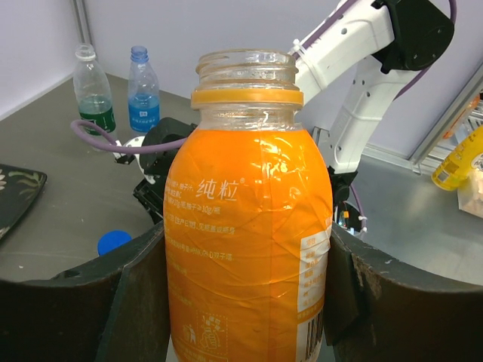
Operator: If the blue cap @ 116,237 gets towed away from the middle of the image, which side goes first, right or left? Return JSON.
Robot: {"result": "left"}
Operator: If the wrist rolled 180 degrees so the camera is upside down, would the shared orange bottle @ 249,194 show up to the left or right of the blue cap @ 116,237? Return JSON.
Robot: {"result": "left"}
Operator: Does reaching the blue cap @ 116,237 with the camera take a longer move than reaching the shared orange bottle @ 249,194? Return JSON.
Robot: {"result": "yes"}
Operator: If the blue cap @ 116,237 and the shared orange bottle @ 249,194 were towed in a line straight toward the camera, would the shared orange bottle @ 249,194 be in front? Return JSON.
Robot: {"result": "yes"}
